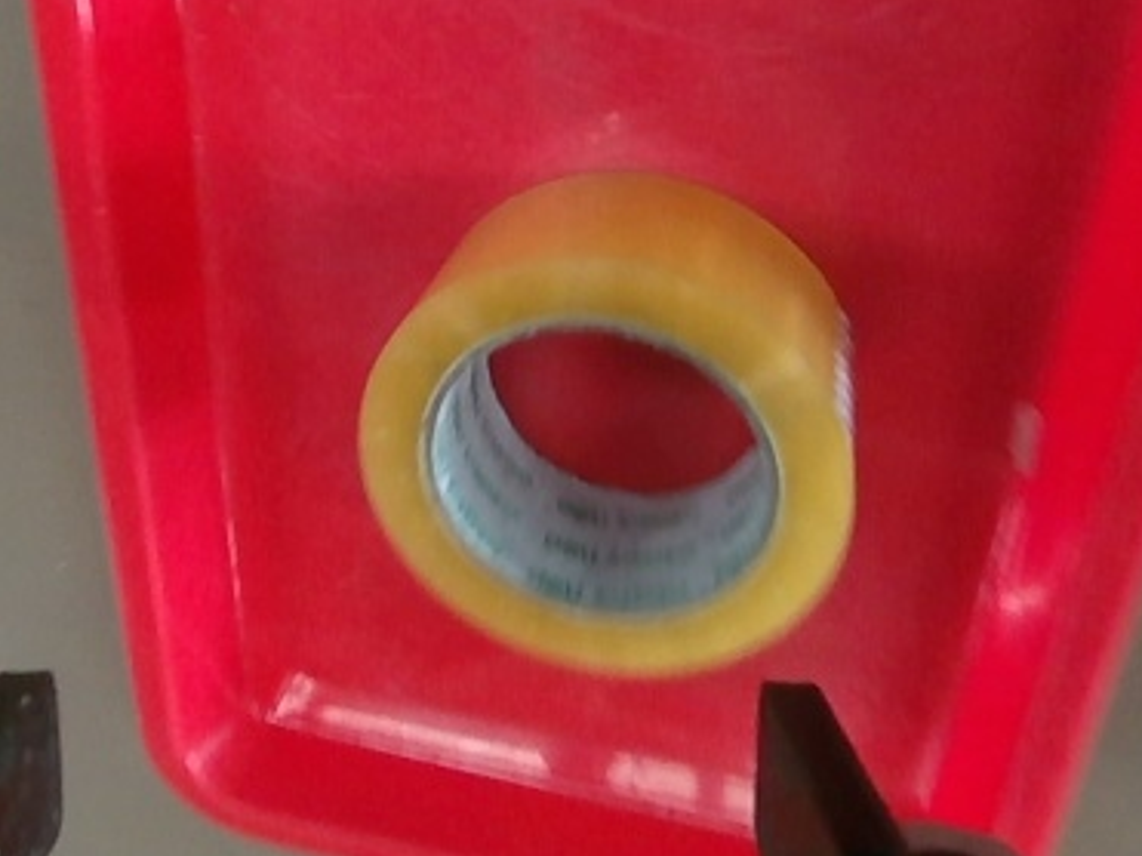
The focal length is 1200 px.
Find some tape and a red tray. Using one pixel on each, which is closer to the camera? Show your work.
Tape: at (589, 577), depth: about 29.7 cm
Red tray: at (986, 10), depth: about 24.9 cm
Comparison: 24.9 < 29.7
Answer: red tray
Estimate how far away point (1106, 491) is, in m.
0.264
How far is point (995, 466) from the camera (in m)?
0.294
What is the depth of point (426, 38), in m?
0.284
